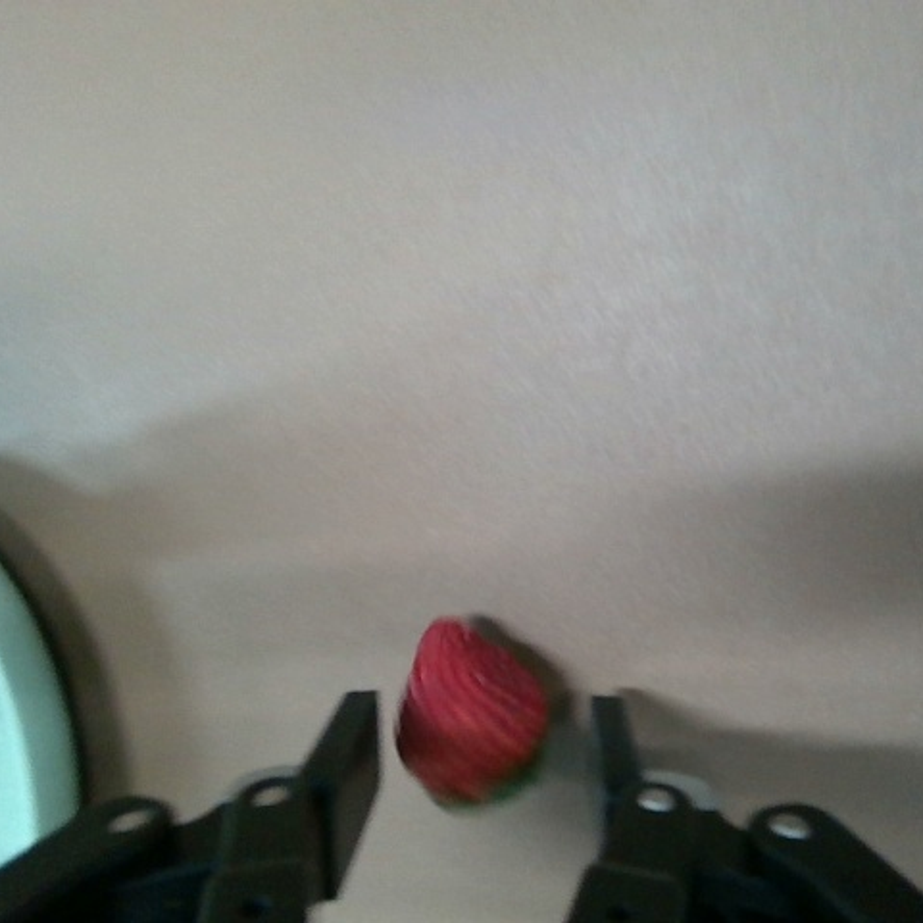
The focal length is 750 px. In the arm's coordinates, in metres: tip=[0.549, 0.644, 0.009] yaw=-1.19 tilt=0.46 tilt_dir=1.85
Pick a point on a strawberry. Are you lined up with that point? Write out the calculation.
Strawberry: pixel (473, 720)
Spot straight below the gripper: (486, 735)
Error right in the picture ≈ 0.005 m
Error up in the picture ≈ 0.010 m
Picture right, in the arm's axes = (cos(yaw), sin(yaw)) = (cos(-1.19), sin(-1.19)) = (0.372, -0.928)
Picture up, in the arm's axes = (-sin(yaw), cos(yaw)) = (0.928, 0.372)
Move = error right · picture right + error up · picture up = 0.005 · (0.372, -0.928) + 0.010 · (0.928, 0.372) = (0.011, -0.001) m
Goal = tip + move = (0.549, 0.644) + (0.011, -0.001) = (0.560, 0.643) m
Distance to move = √(0.011² + (-0.001)²) = 0.011 m
Lined up (within 0.02 m)? 0.011 < 0.02, so yes
